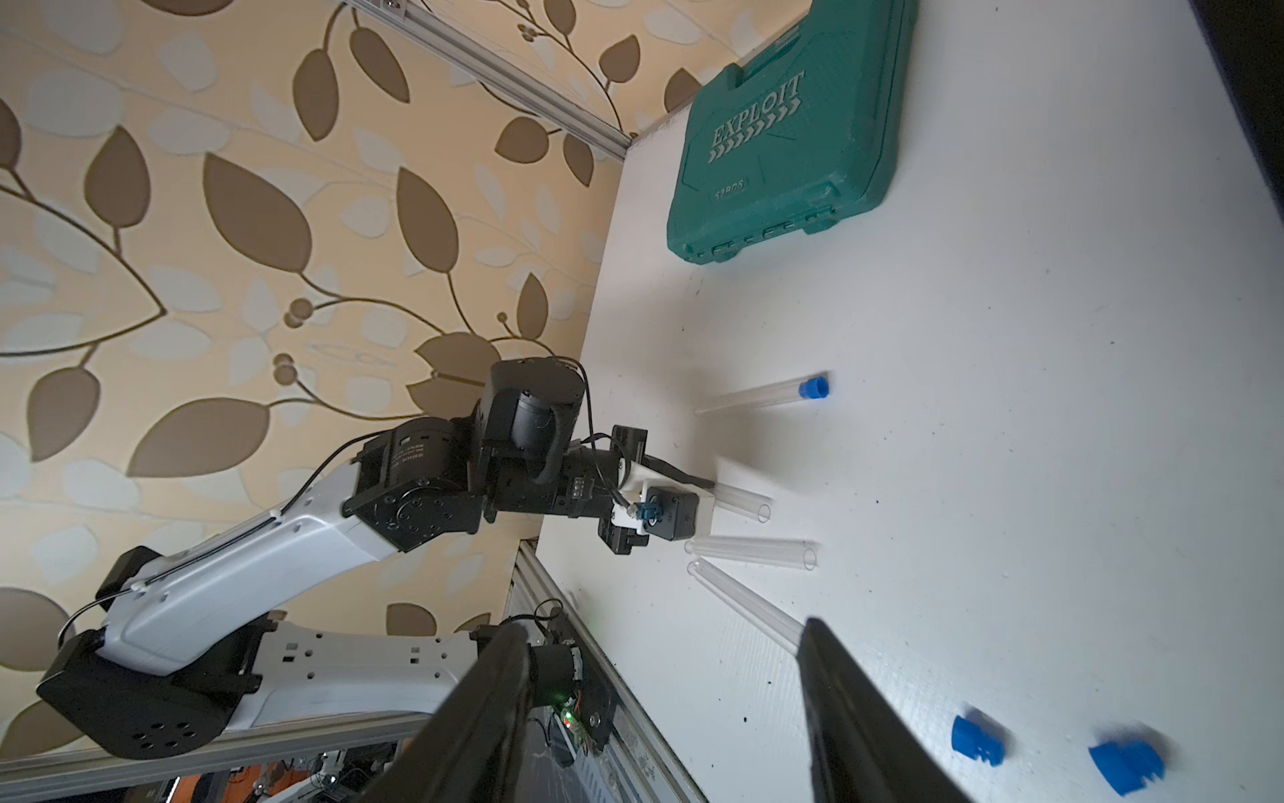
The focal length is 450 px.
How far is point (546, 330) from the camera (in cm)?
83.1
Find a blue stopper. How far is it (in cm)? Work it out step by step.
Position in the image: (1130, 765)
Edge pixels: (1103, 775), (1153, 749)
Apparent size = √((1153 − 1103)² + (775 − 749)²) = 56 px
Actual size ≈ 2.3 cm
Distance from the camera = focal length × actual size ÷ apparent size = 450 × 2.3 ÷ 56 = 18.5 cm
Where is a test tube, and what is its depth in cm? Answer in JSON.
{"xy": [809, 386], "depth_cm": 36.0}
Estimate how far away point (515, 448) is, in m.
0.34
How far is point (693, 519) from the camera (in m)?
0.35
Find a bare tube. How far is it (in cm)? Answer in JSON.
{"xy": [786, 553], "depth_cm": 35.9}
